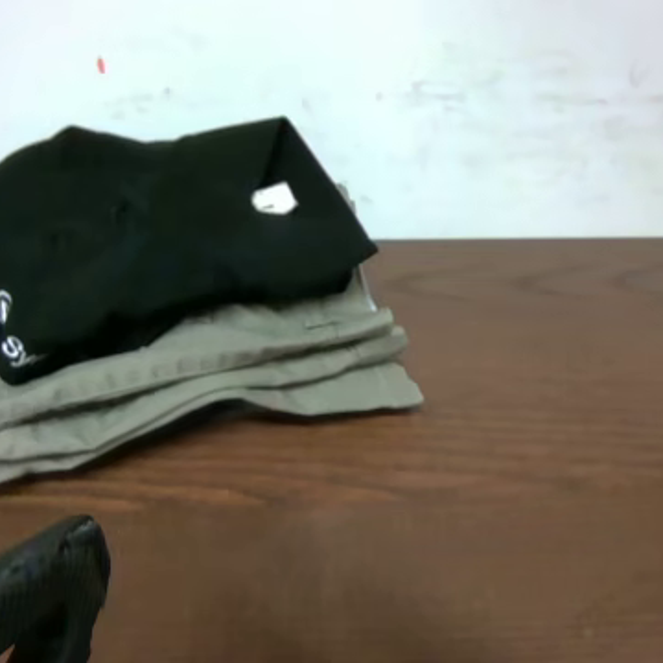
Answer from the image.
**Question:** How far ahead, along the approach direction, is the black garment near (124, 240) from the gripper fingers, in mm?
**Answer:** Around 251 millimetres to go.

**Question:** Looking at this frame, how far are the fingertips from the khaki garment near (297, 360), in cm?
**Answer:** Estimated at 26.7 centimetres.

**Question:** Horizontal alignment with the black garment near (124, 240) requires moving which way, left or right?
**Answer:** Left, no doubt.

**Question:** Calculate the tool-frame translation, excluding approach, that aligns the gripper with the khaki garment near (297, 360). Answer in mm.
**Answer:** To center the khaki garment near (297, 360) on the tool axis, the gripper moves 57 millimetres to the left and 99 millimetres down.

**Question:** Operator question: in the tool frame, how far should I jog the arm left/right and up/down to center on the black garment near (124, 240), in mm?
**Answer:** It's 150 millimetres to the left and 28 millimetres down in the gripper's frame.

